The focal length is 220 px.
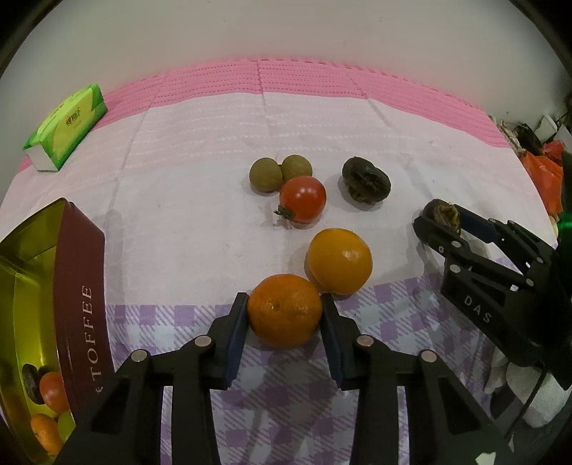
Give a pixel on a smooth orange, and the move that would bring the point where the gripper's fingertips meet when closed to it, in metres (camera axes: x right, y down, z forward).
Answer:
[339,261], offset (0.029, -0.025, -0.018)

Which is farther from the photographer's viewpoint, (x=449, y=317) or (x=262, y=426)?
(x=449, y=317)

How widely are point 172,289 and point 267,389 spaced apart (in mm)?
83

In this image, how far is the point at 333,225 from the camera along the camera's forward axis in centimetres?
15.4

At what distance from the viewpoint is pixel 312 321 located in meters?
0.099

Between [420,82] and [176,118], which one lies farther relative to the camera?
[420,82]

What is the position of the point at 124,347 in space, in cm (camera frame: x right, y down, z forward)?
(-10.4, 6.8, 10.3)

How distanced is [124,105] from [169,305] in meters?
0.329

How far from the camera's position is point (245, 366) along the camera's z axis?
0.356 feet

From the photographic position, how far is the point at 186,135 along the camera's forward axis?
0.187 metres

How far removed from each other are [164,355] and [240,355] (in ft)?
0.108

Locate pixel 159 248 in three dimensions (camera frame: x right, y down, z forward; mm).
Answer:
(-86, 3, 135)

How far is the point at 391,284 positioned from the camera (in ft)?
0.450

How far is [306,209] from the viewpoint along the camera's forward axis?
0.136 meters

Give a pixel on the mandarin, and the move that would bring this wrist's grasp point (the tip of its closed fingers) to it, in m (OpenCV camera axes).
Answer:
[285, 310], offset (0.000, -0.004, -0.033)

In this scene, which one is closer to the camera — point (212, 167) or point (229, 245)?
point (229, 245)

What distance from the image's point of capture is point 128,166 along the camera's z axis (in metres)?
0.166

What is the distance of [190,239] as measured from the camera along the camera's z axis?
5.48 inches

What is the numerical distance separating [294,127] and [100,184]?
0.204 meters

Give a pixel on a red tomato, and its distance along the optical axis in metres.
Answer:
(302, 198), 0.133 metres

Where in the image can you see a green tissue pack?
(66, 125)

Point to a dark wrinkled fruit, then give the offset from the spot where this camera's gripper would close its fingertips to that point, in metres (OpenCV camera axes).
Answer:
(366, 181), offset (0.056, -0.078, 0.010)

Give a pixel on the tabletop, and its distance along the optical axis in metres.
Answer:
(200, 200), 0.153 metres
